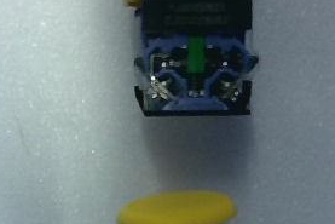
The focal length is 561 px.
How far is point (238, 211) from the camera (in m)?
0.207
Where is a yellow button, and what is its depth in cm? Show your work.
Position in the image: (179, 216)
Endpoints: (117, 218), (236, 208)
Span in pixels = √((236 − 117)² + (218 − 208)²) = 119 px
True span ≈ 4.2 cm
Distance = focal length × true span ÷ span in pixels = 561 × 4.2 ÷ 119 = 19.8 cm
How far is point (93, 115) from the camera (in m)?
0.202
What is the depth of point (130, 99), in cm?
20.2
